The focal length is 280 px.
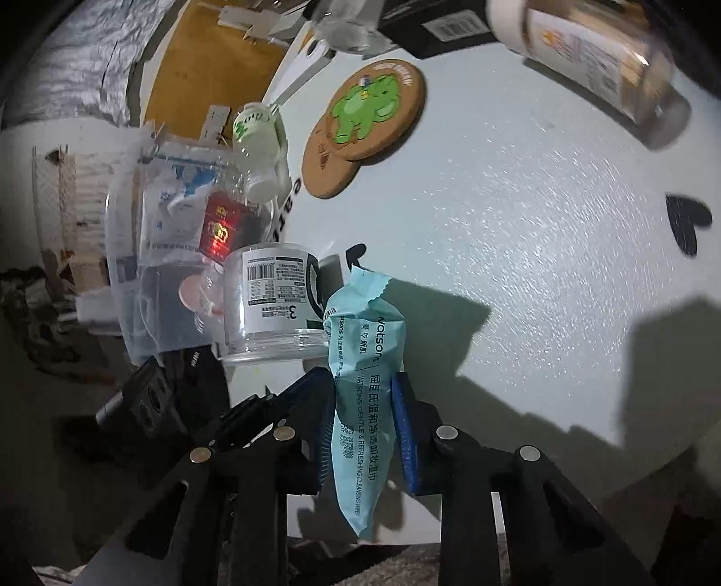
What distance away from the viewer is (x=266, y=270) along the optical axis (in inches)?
7.03

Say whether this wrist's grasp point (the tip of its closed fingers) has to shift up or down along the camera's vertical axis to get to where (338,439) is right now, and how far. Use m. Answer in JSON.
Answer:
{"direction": "down", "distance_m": 0.023}

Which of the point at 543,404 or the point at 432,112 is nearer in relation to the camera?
the point at 543,404

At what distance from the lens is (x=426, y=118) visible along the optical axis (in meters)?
0.141

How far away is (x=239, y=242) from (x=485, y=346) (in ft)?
1.033

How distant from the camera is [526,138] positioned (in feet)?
0.320

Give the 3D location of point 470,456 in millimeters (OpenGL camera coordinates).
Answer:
(29, -40, -64)

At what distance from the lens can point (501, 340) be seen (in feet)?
0.384

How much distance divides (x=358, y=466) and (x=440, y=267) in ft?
0.357

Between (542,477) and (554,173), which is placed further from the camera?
(554,173)

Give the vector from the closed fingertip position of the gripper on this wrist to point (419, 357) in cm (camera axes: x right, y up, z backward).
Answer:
(3.1, 0.9, -2.6)

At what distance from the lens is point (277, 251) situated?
183 mm

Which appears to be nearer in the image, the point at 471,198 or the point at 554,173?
the point at 554,173

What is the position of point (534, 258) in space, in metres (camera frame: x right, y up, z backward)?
(0.074, 0.023, -0.103)

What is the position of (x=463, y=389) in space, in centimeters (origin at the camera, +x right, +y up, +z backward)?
(5.1, -4.1, -13.3)

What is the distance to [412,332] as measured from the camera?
0.159 metres

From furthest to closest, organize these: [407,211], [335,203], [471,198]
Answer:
[335,203]
[407,211]
[471,198]

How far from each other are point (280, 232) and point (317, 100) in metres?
0.163

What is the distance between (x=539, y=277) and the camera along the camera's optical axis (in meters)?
0.102

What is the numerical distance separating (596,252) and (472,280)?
0.207 feet

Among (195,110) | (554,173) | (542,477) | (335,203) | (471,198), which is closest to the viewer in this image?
(542,477)

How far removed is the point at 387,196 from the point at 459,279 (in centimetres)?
7.7

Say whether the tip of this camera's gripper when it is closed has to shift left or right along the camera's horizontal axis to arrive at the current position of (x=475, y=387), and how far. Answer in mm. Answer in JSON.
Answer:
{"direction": "right", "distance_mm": 54}

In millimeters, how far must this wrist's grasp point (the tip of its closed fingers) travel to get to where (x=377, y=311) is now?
40

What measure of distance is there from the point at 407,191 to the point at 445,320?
3.20 inches

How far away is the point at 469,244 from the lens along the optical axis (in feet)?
0.423

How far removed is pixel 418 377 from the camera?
0.156 m
